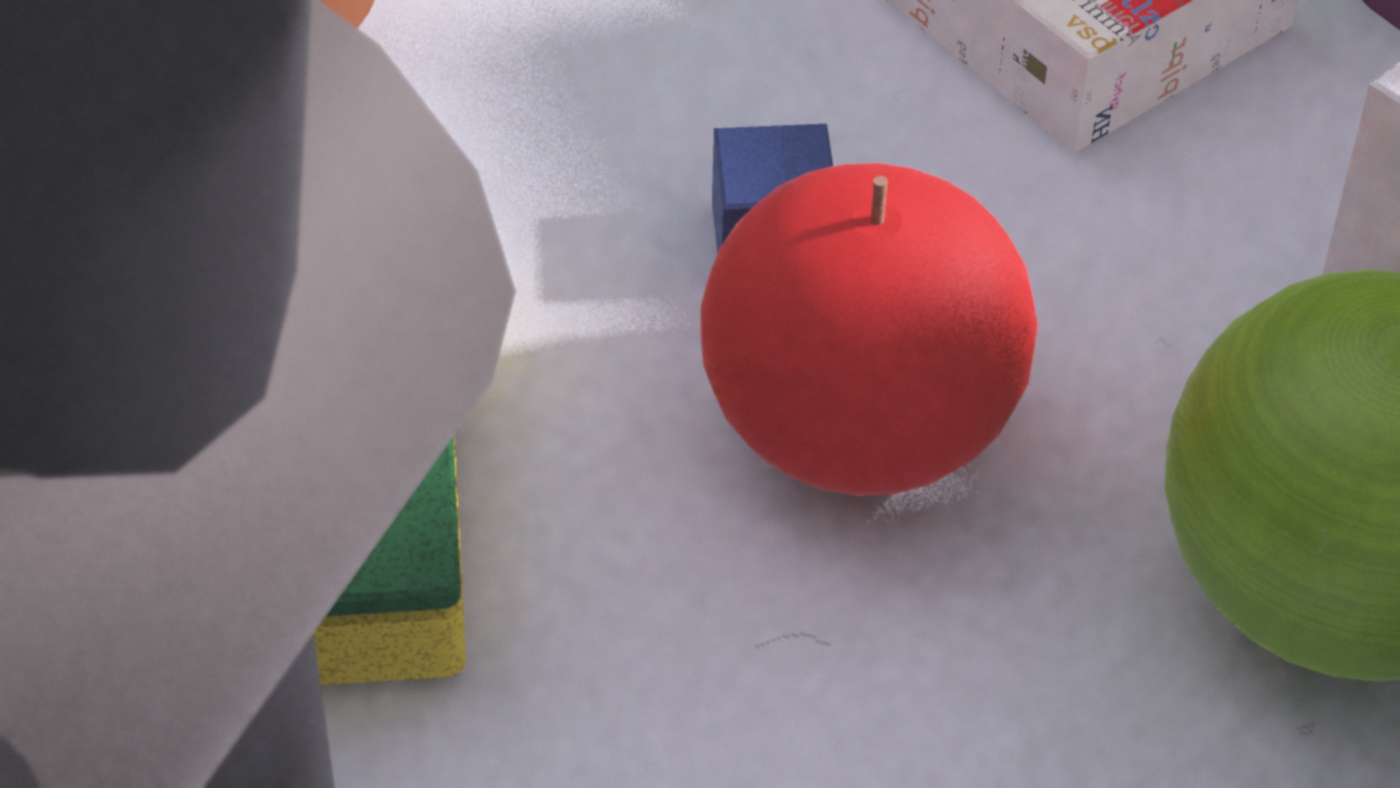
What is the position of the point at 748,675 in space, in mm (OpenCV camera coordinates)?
(9, 52, 557)

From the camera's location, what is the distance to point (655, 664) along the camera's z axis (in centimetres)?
55.9

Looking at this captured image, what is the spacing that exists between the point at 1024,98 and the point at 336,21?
327mm

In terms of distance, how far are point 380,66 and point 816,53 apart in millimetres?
329

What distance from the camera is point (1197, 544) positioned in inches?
21.13

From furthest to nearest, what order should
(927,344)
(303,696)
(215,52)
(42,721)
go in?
1. (927,344)
2. (303,696)
3. (42,721)
4. (215,52)

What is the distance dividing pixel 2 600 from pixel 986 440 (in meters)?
0.291

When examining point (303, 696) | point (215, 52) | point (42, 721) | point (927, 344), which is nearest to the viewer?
point (215, 52)

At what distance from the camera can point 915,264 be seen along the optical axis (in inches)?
21.55

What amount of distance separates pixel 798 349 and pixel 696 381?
0.201ft

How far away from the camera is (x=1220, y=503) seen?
52.7 cm

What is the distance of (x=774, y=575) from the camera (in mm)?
573

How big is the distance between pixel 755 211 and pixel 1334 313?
0.110 m

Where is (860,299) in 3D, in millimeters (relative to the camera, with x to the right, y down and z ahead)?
(29, -17, 545)

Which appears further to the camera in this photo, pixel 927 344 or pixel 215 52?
pixel 927 344

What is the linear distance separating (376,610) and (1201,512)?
0.482ft

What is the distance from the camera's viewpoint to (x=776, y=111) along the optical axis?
65.6cm

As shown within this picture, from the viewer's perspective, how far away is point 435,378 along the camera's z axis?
35.6 cm

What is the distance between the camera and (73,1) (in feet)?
0.842

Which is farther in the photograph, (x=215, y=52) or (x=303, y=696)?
(x=303, y=696)

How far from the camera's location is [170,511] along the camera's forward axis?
0.317 meters

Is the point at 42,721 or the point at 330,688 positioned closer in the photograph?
the point at 42,721

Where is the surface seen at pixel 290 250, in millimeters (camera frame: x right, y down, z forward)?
(-44, -15, 325)
